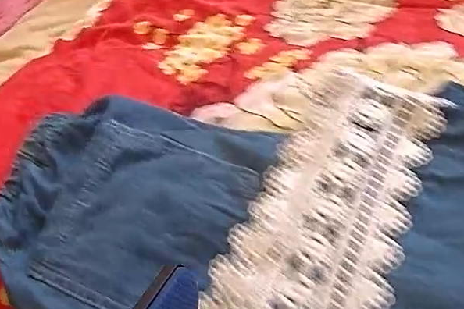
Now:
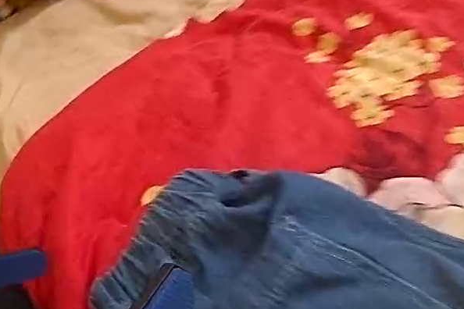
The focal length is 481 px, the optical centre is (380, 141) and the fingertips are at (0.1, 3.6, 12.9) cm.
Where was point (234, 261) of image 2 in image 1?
[76, 154]
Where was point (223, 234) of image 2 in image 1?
[68, 138]
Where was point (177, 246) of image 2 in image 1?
[39, 156]
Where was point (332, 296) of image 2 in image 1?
[143, 164]
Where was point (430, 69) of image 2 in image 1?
[237, 37]
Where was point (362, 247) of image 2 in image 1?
[166, 134]
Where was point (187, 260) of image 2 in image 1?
[47, 163]
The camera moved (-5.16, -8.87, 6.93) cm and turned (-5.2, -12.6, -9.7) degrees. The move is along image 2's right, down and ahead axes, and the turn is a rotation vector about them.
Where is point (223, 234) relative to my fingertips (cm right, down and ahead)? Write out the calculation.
In image 1: (68, 138)
Lens distortion: too large to triangulate
Depth ~ 19.4 cm
Right of the camera ~ -6.7 cm
Down from the camera ~ 4.0 cm
From the fingertips = (right, down, depth) - fingertips = (-6.7, 4.0, 19.4) - (0.1, 3.6, 12.9) = (-6.8, 0.4, 6.5) cm
Between the fingers? no
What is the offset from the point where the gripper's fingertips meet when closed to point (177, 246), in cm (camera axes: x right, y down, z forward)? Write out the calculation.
In image 1: (39, 156)
Lens distortion: too large to triangulate
Depth ~ 19.3 cm
Right of the camera ~ -8.9 cm
Down from the camera ~ 4.6 cm
From the fingertips = (right, down, depth) - fingertips = (-8.9, 4.6, 19.3) - (0.1, 3.6, 12.9) = (-9.0, 1.0, 6.4) cm
Between the fingers? no
